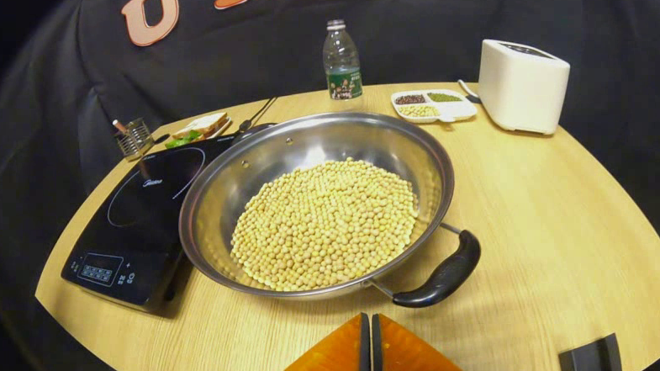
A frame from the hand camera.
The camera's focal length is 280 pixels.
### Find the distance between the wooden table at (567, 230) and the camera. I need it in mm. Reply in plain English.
I'd say 196 mm.

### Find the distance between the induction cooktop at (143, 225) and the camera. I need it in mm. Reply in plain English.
I'd say 287 mm.

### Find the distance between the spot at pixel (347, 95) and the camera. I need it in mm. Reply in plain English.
I'd say 433 mm.

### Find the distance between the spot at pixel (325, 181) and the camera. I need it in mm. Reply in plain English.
I'd say 319 mm.

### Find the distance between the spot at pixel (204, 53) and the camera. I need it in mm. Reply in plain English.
I'd say 687 mm.

